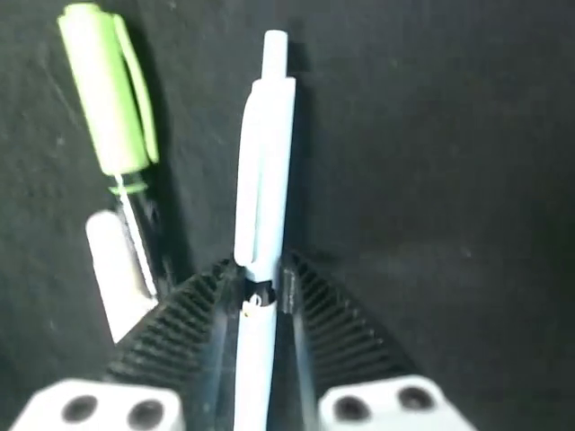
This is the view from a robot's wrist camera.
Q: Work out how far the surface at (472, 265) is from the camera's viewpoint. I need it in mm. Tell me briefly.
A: I'd say 129 mm.
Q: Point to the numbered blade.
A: I can't spot any numbered blade.
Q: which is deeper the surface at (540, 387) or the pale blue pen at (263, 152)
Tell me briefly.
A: The surface at (540, 387) is the farther one.
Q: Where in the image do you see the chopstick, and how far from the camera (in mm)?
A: I can't answer that: there isn't a chopstick in the photo.
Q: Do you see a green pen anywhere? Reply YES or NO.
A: YES
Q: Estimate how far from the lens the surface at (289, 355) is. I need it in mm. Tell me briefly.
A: Roughly 143 mm.
